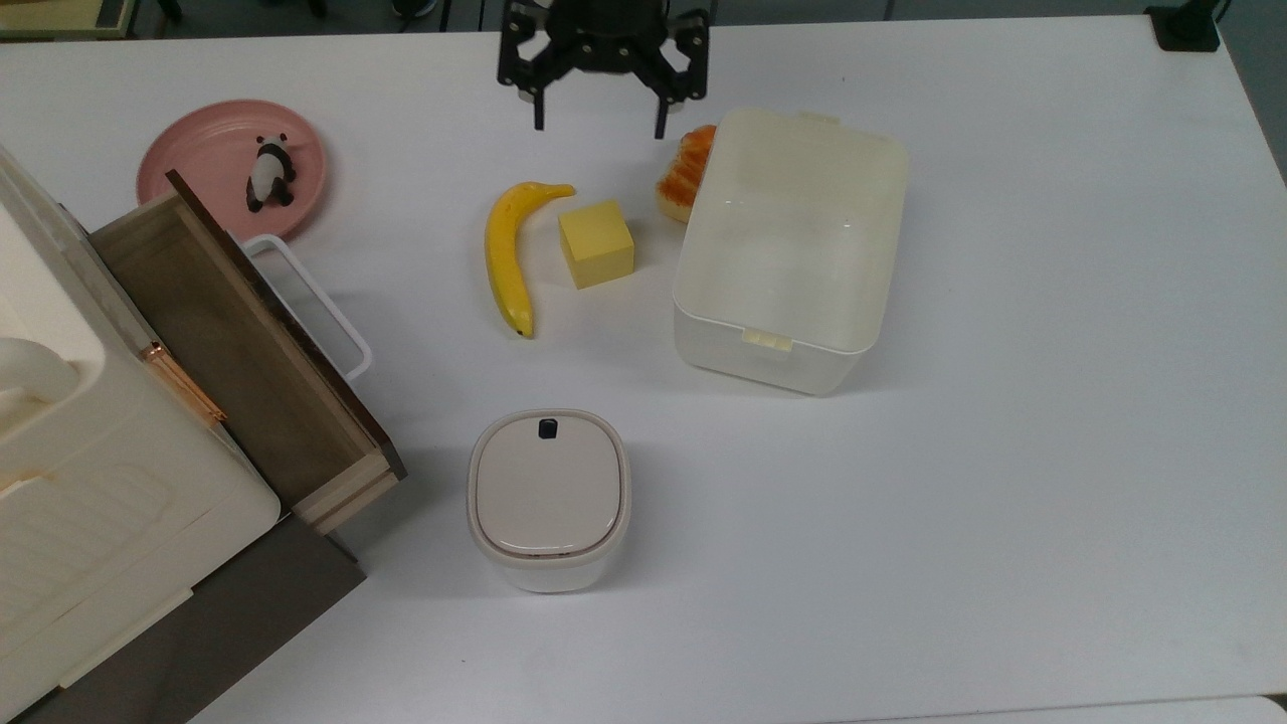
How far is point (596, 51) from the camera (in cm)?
62.3
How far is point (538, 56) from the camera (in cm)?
65.0
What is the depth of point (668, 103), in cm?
66.2
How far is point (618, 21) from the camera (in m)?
0.572
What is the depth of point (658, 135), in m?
0.691
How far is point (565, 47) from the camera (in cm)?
62.0
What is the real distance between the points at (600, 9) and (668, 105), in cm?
11.9
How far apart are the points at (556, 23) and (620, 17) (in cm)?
5.7
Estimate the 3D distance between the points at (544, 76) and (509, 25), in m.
0.048
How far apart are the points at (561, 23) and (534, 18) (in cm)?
2.0
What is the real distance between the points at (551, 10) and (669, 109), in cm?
11.8
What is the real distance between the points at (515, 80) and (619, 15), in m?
0.110
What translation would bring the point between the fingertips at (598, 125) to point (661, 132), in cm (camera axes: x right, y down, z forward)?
4.8, 0.8, -0.9
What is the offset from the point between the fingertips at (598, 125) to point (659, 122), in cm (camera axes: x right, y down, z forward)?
4.7, 0.2, -1.8
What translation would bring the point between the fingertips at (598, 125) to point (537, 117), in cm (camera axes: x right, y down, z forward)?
-4.5, 0.0, -2.1
